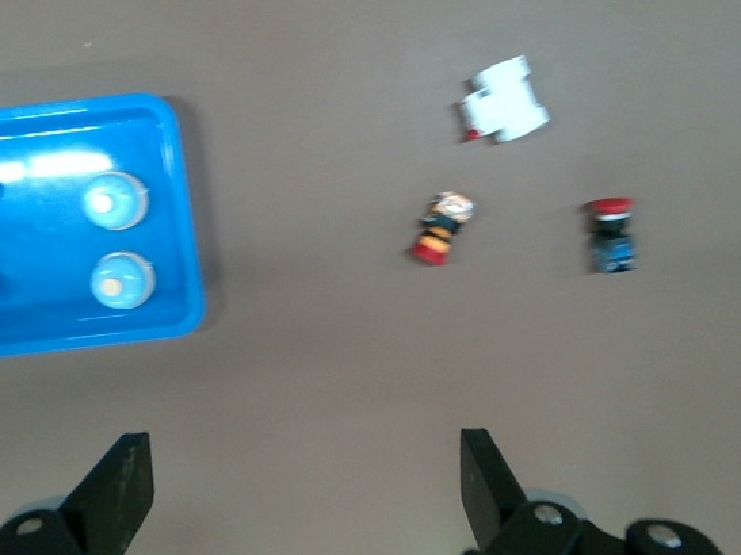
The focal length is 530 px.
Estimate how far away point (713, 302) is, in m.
0.604
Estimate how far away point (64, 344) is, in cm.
58.1
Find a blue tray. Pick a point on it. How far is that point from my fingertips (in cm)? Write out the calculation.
Where the fingertips would meet: pixel (305, 440), depth ≈ 16.4 cm
Blue tray: pixel (29, 237), depth ≈ 58.9 cm
Forward = object depth - fingertip depth = 58.9 - 16.4 = 42.5 cm
Right of the fingertips ≈ -34.1 cm
Down from the fingertips ≈ -7.4 cm
Total distance = √(forward² + right² + down²) = √(42.5² + (-34.1)² + (-7.4)²) = 55.0 cm
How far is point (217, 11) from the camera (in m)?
0.553
